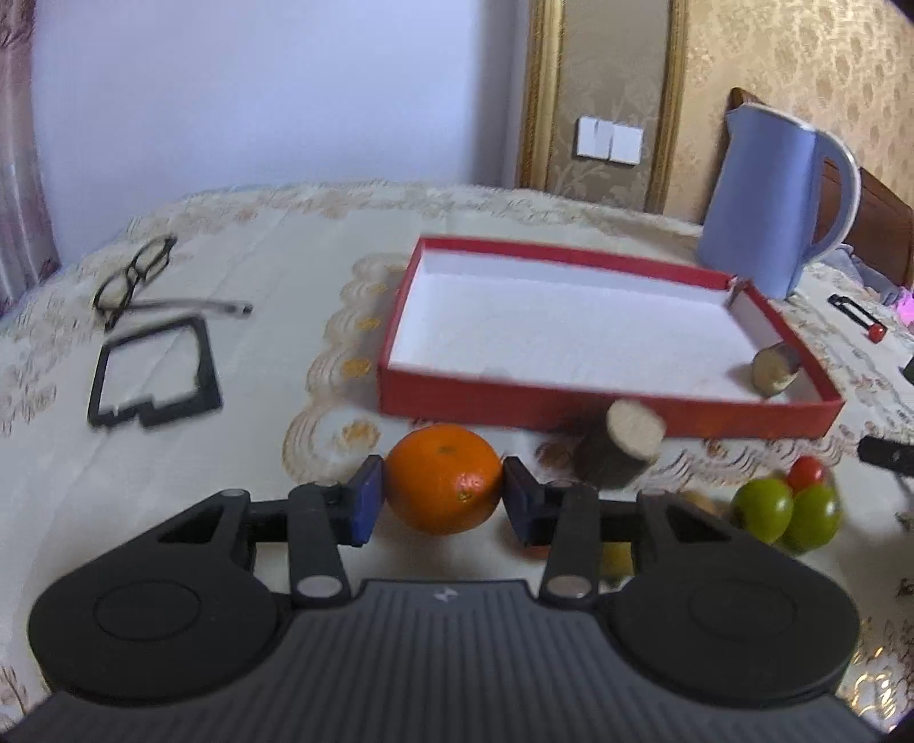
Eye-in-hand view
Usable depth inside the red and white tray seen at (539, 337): 3.2 centimeters
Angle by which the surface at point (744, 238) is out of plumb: 4 degrees
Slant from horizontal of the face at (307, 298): 0 degrees
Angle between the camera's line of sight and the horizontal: 38 degrees
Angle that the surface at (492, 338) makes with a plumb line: 89 degrees
